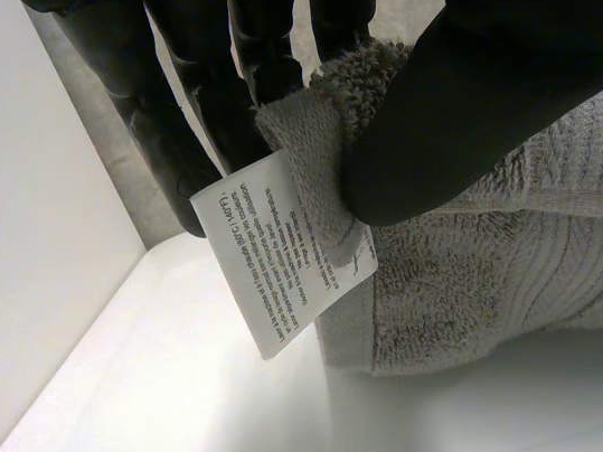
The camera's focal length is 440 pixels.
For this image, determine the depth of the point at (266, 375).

299 mm.

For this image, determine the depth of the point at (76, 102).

636 mm.

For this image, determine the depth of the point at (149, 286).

536 mm.

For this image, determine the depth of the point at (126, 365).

380 mm.

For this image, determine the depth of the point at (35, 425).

344 mm.

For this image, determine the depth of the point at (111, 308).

514 mm.

